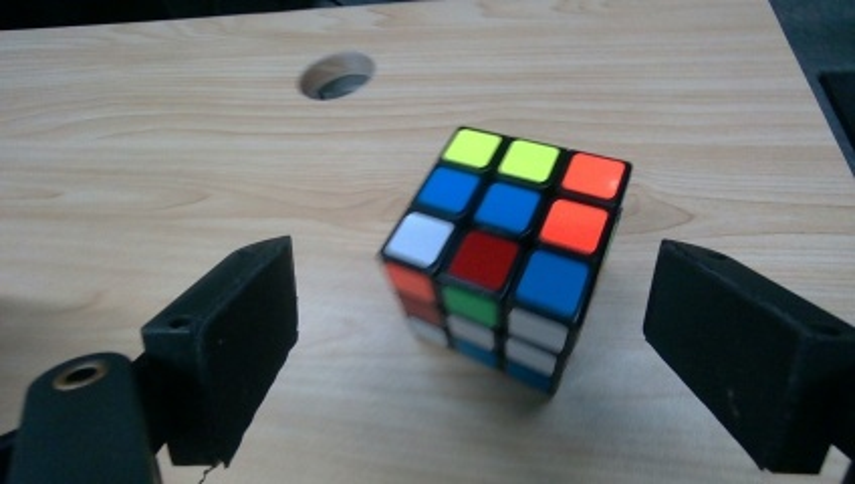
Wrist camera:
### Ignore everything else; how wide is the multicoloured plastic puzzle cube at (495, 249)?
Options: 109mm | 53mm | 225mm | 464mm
53mm

